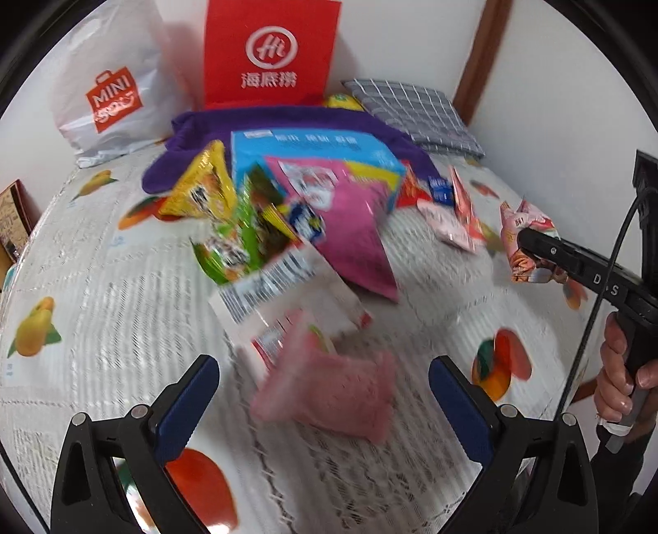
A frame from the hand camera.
What's the as-the-crow-flies distance from the spot at [284, 167] to the spot at [233, 176], in millimeters? A rough figure will do. Tell me briefly. Answer: Approximately 48 millimeters.
What's the as-the-crow-flies distance from the spot at [143, 298] to the spot at [261, 320], in millimeters? A rough figure will do. Tell me briefly. Answer: Approximately 98 millimeters.
What's the as-the-crow-flies distance from the spot at [276, 158] to the spot at [416, 477], in millimeters? A rough figure will do. Tell me briefly. Answer: Approximately 221 millimeters.
